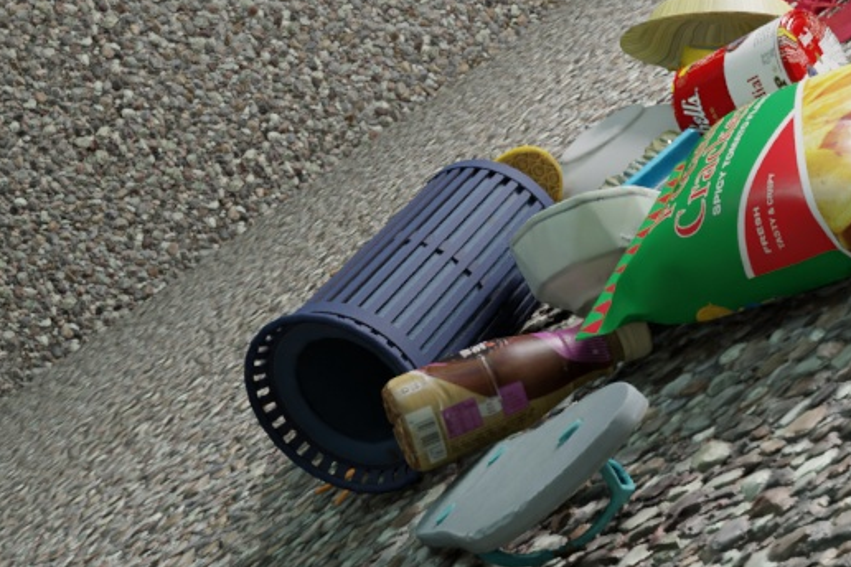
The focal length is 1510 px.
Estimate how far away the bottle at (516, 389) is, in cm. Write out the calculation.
Opposite edges: (394, 432), (649, 331)
Physical span ≈ 16.9 cm
Span in pixels = √((649 − 394)² + (432 − 331)²) = 274 px
Distance from the camera = focal length × physical span ÷ span in pixels = 1510 × 16.9 ÷ 274 = 93.1 cm
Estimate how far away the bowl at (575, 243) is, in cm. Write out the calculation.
Opposite edges: (630, 185), (556, 309)
Physical span ≈ 9.9 cm
Span in pixels = √((630 − 556)² + (309 − 185)²) = 144 px
Distance from the camera = focal length × physical span ÷ span in pixels = 1510 × 9.9 ÷ 144 = 103.8 cm
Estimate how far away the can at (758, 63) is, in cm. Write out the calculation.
Opposite edges: (671, 106), (830, 30)
Physical span ≈ 13.9 cm
Span in pixels = √((830 − 671)² + (106 − 30)²) = 176 px
Distance from the camera = focal length × physical span ÷ span in pixels = 1510 × 13.9 ÷ 176 = 119.3 cm
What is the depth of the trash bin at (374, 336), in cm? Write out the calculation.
Opposite edges: (511, 166), (299, 467)
Physical span ≈ 26.2 cm
Span in pixels = √((511 − 299)² + (467 − 166)²) = 368 px
Distance from the camera = focal length × physical span ÷ span in pixels = 1510 × 26.2 ÷ 368 = 107.5 cm
